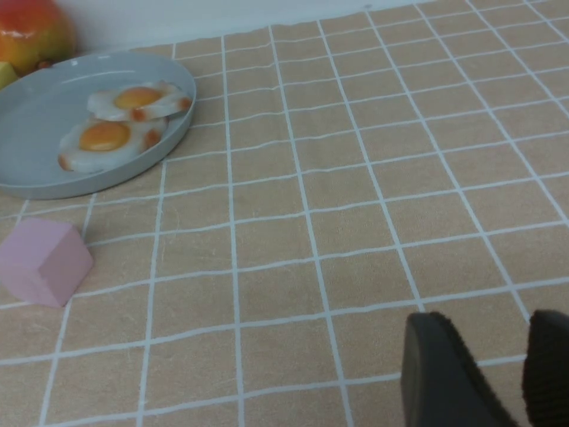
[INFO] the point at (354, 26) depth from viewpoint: 51.8 cm.
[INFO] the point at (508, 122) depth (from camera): 38.3 cm.
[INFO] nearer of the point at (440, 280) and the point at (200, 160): The point at (440, 280).
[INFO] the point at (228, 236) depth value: 33.0 cm.
